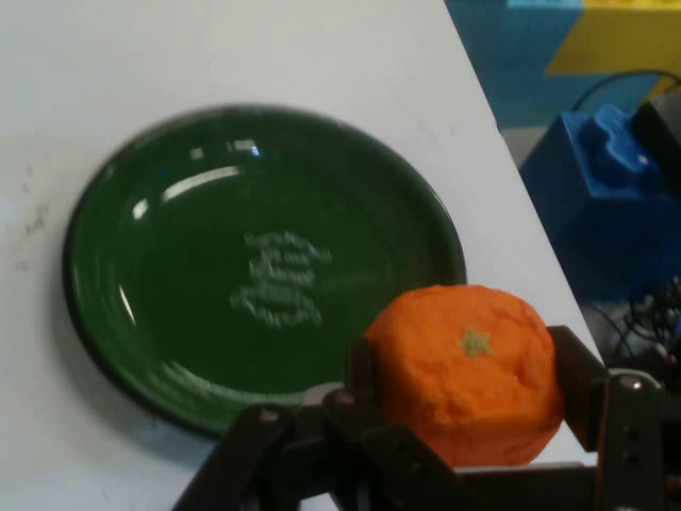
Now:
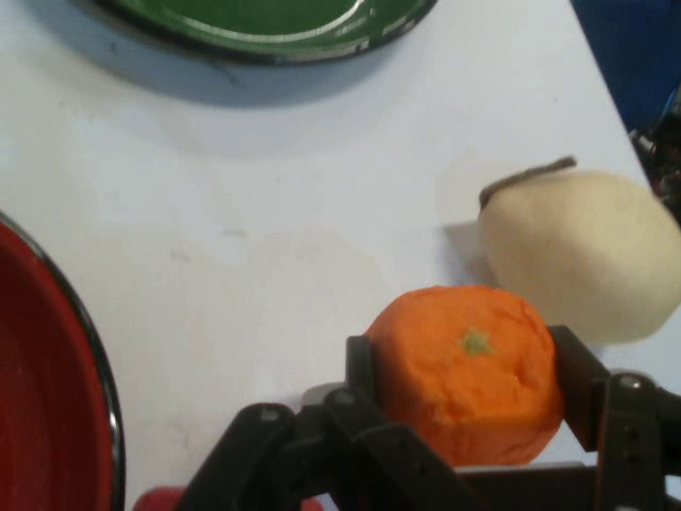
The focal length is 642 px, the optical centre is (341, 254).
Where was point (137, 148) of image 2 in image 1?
out of view
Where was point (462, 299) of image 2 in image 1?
moved
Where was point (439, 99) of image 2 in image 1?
hidden
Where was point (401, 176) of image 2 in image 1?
out of view
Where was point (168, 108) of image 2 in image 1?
hidden
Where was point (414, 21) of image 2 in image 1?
hidden
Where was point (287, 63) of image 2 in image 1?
hidden
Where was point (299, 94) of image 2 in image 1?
hidden
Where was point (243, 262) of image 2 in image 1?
out of view
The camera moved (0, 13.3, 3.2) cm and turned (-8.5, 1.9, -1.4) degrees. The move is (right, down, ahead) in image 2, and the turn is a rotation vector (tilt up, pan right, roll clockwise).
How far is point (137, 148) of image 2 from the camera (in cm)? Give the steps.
Match in image 1: out of view, so can't triangulate
Estimated depth: about 28.3 cm
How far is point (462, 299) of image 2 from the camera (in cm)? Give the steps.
Match in image 1: it moved, so can't triangulate
Estimated depth: about 17.6 cm
